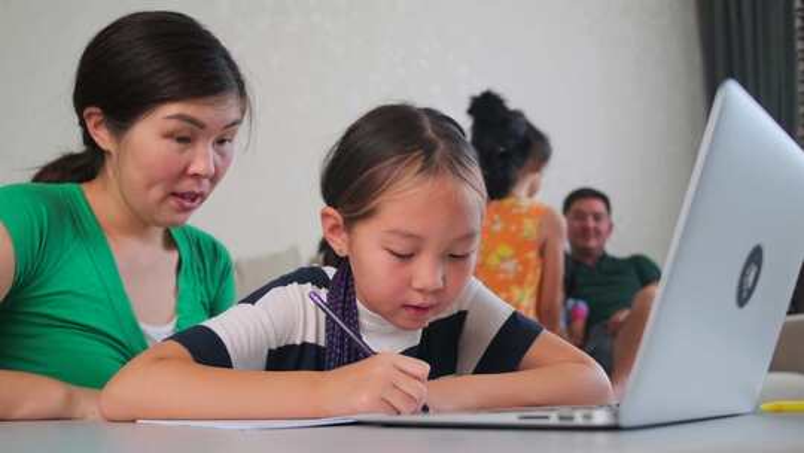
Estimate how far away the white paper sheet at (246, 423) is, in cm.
81.4
